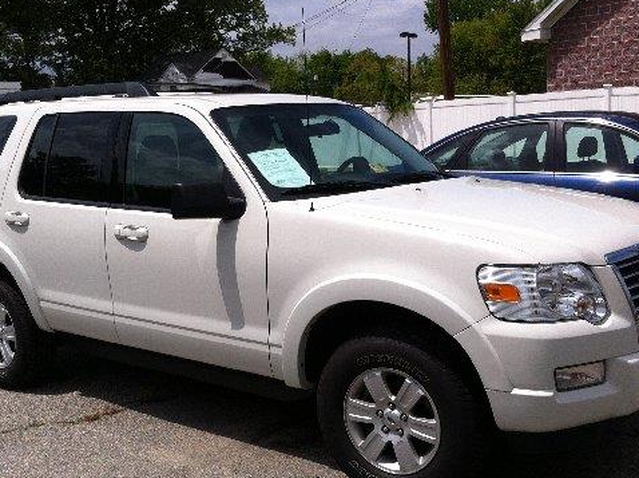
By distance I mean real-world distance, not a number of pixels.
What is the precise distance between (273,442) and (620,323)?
2050 mm

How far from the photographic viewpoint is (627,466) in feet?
14.8

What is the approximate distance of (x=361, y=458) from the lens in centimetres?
422

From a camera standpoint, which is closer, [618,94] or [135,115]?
[135,115]

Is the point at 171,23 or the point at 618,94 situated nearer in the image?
the point at 618,94

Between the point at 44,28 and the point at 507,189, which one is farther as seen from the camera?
the point at 44,28

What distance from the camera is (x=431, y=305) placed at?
12.7 feet

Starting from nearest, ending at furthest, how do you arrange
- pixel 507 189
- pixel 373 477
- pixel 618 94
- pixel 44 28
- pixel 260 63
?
pixel 373 477, pixel 507 189, pixel 618 94, pixel 44 28, pixel 260 63

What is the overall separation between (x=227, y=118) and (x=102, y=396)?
2195 mm

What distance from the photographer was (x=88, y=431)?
17.4ft

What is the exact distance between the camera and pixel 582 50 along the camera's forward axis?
21.1 m

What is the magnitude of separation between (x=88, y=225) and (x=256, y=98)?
3.90ft

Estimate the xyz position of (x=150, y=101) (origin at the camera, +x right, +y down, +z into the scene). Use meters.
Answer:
(-0.94, -0.77, 5.24)

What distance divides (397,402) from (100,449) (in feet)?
5.96

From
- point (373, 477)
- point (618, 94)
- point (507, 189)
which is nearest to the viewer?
point (373, 477)

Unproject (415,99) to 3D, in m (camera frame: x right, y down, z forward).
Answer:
(2.01, -2.92, 19.85)

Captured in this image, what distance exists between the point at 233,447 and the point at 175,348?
608 mm

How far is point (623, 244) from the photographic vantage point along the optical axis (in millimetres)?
4020

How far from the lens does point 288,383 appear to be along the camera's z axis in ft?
14.8

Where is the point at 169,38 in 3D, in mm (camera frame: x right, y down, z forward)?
(-8597, -11455, 53905)

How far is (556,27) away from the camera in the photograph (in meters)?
21.7

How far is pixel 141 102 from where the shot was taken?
5.27 metres

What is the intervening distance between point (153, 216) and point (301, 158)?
2.77 feet
